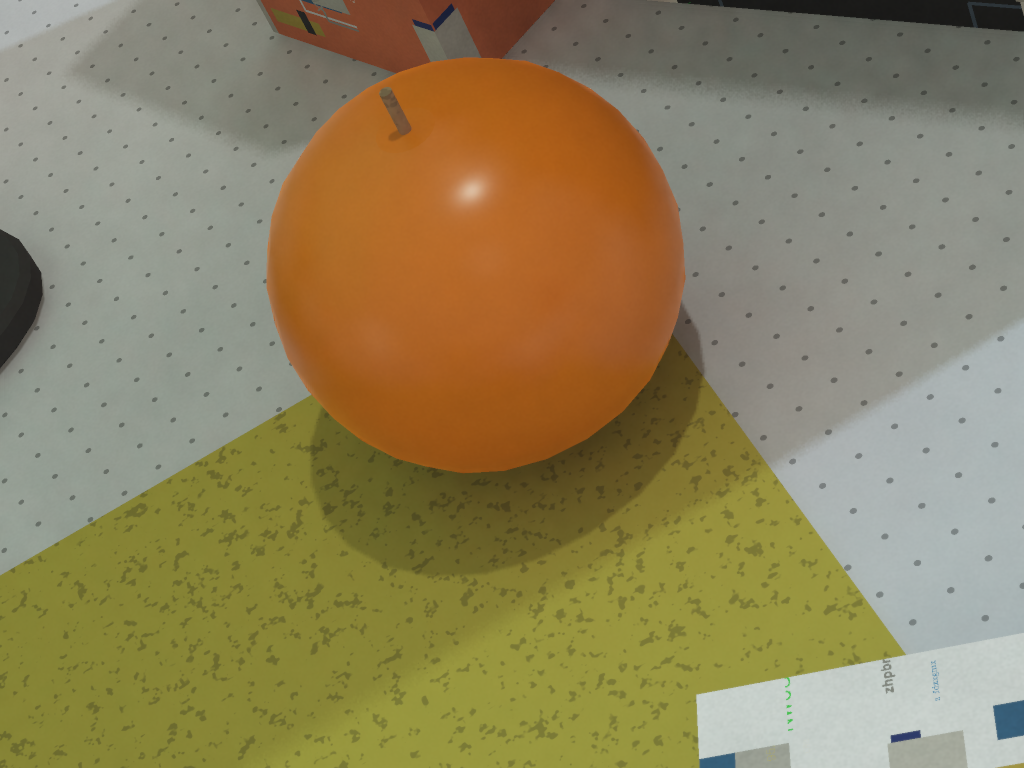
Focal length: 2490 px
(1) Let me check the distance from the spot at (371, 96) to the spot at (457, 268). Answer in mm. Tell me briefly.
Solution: The straight-line distance between the spot at (371, 96) and the spot at (457, 268) is 48mm.
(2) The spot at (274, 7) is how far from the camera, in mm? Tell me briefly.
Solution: Looking through the camera, the spot at (274, 7) is about 624mm away.
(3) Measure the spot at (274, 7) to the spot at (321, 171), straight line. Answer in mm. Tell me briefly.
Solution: The spot at (321, 171) lies at a distance from the spot at (274, 7) of about 161mm.
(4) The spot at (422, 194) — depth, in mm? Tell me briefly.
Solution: From the lens, the spot at (422, 194) is about 458mm away.
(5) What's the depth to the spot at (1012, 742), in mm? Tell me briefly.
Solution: From the viewpoint of this photo, the spot at (1012, 742) is 400mm away.
